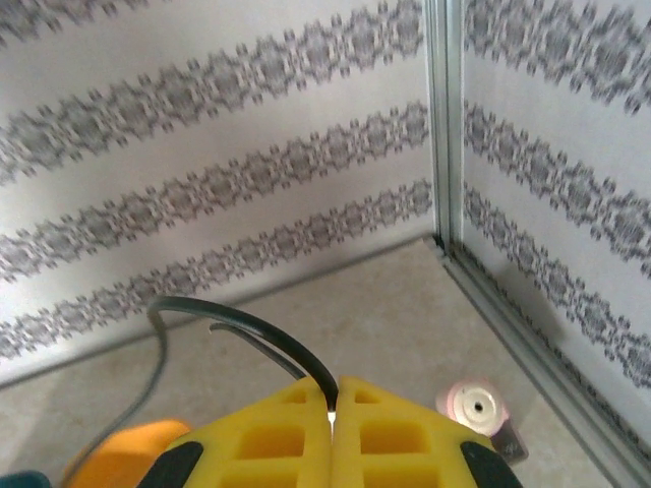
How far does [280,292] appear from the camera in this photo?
2.223ft

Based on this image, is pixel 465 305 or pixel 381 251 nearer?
pixel 465 305

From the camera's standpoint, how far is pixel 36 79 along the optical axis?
0.44 meters

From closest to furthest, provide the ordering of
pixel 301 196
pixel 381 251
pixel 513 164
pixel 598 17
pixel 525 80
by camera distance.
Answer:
pixel 598 17 → pixel 525 80 → pixel 513 164 → pixel 301 196 → pixel 381 251

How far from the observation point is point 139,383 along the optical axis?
0.60 metres

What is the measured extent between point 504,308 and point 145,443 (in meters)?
0.51

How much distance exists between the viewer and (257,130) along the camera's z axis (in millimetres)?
538

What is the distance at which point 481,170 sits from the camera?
1.850ft

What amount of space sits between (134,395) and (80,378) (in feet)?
0.39

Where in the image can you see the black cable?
(236,321)

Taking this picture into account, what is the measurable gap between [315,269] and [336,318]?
0.397 ft

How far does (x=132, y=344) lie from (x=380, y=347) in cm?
41.1

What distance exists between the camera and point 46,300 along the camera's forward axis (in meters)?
0.60

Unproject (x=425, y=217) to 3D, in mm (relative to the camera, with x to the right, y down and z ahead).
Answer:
(175, -55, 702)

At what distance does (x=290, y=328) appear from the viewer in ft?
2.02

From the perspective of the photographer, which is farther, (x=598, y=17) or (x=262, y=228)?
(x=262, y=228)

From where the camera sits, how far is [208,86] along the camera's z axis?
0.49m

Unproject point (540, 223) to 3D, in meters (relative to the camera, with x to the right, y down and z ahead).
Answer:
(0.256, -0.030, 0.475)
